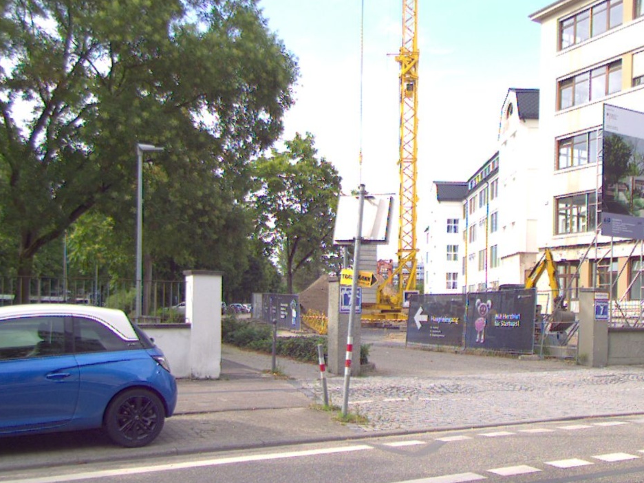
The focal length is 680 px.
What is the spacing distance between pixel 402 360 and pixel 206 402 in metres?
7.49

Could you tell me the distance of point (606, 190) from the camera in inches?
731

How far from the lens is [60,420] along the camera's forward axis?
6935 millimetres

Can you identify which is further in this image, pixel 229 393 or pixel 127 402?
pixel 229 393

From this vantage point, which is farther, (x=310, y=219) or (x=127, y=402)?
(x=310, y=219)

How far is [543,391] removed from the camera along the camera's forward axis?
485 inches

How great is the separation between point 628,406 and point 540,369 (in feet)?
14.1

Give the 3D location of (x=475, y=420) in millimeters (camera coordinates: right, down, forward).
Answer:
(2130, 2377, 9111)

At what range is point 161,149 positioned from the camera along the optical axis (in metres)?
17.2

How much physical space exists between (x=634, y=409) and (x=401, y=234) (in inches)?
1270

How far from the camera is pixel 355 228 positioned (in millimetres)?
9456

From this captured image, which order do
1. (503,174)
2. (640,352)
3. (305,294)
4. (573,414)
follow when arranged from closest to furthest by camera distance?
(573,414)
(640,352)
(305,294)
(503,174)

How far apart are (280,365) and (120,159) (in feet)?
22.8

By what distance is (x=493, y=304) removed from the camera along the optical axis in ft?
68.5

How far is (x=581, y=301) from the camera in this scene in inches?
685

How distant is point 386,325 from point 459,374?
83.3ft

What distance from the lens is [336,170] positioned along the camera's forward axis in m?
44.9

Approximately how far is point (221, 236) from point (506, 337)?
9.86 metres

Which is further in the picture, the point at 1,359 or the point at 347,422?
the point at 347,422

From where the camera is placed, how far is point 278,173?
4145cm

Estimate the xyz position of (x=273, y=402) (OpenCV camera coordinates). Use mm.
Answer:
(-715, 2285, 9911)

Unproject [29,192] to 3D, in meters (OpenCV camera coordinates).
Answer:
(-7.41, -1.16, 17.69)

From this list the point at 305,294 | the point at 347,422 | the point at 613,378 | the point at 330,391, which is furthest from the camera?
the point at 305,294
